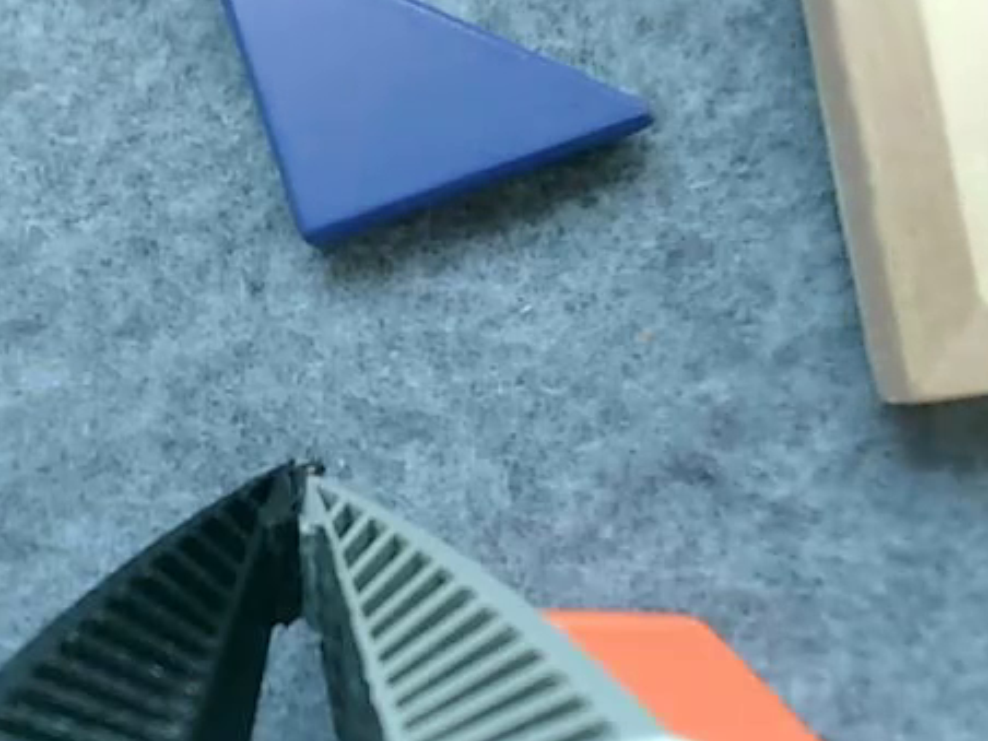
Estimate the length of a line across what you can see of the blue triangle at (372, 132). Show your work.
Physical size ≈ 3.2 cm
Edges: (324, 243), (428, 7)
Size in pixels = sqrt((428 - 324)^2 + (243 - 7)^2) = 258 px
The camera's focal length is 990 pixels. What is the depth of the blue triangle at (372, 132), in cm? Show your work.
Distance = focal length * physical size / size in pixels = 990 * 3.2 / 258 = 12.3 cm
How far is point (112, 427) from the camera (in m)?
0.136
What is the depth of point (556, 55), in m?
0.132
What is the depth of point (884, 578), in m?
0.123
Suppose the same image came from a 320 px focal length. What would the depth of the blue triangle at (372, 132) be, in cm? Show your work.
Distance = focal length * physical size / size in pixels = 320 * 3.2 / 258 = 4.0 cm
